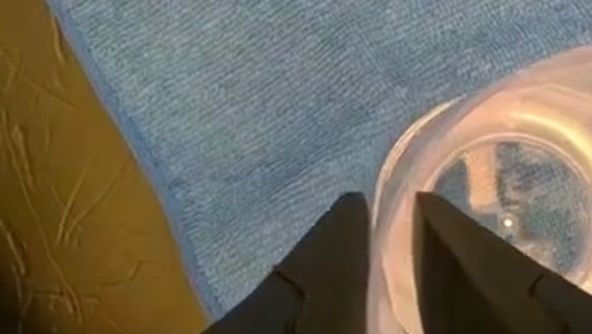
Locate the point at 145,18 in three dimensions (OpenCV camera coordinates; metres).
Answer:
(-0.037, -0.036, 0.150)

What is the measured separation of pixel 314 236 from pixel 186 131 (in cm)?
7.2

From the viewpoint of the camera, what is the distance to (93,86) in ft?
0.507

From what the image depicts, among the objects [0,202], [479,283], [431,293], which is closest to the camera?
[479,283]

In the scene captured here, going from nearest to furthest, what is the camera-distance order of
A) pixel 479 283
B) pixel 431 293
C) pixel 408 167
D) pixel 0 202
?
1. pixel 479 283
2. pixel 431 293
3. pixel 408 167
4. pixel 0 202

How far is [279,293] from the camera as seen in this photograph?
0.230 feet

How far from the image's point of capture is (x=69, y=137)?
160mm

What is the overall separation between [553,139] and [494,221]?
0.023 meters

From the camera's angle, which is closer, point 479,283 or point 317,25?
point 479,283

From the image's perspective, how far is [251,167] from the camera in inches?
5.85

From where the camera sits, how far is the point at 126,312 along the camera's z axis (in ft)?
0.531

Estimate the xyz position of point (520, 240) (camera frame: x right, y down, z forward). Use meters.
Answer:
(0.051, 0.017, 0.138)

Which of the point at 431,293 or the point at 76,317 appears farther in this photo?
the point at 76,317

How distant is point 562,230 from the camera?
13.8 cm

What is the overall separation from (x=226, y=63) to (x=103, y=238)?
5.5cm

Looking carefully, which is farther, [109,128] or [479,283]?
[109,128]

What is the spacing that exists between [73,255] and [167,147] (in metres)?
0.039

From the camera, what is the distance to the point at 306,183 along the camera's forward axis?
0.148 meters

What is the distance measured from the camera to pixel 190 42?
5.85 inches

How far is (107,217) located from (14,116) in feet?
0.115

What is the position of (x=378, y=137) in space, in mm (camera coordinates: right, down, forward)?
(20, -7, 145)

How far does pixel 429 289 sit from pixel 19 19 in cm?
12.5

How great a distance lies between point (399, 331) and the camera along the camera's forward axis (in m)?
0.142
